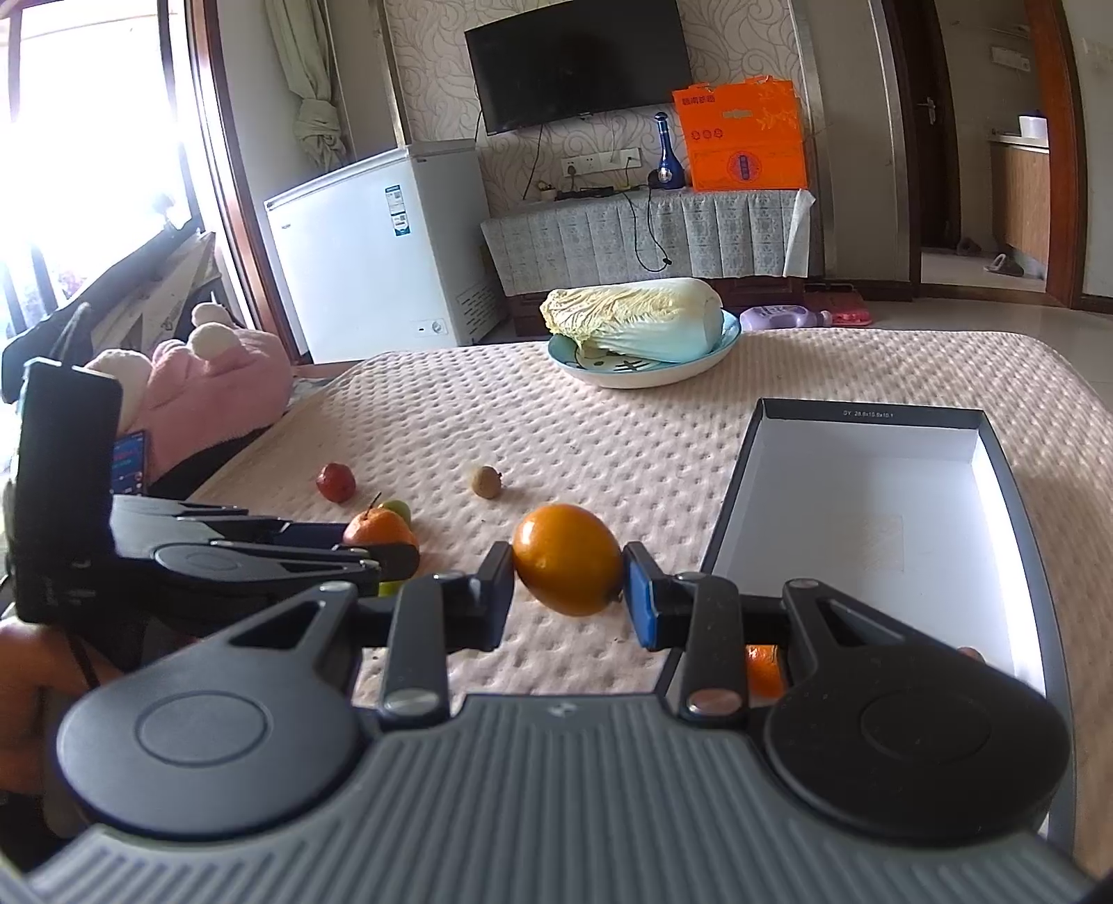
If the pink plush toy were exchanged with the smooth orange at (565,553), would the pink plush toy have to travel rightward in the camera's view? yes
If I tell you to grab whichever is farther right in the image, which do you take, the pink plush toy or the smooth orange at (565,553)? the smooth orange
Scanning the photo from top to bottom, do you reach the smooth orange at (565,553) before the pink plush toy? no
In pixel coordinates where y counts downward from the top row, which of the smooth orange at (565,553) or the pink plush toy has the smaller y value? the pink plush toy
